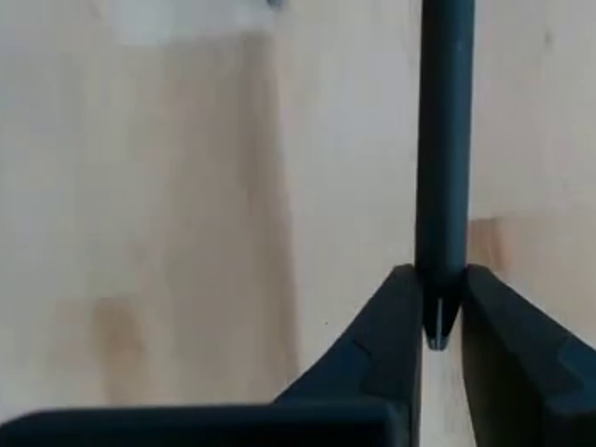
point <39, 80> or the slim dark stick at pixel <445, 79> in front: slim dark stick at pixel <445, 79>
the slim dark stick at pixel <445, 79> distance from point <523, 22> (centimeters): 5.7
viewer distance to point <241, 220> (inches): 5.9
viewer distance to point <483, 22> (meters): 0.132
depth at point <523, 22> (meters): 0.130
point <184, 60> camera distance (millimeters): 153
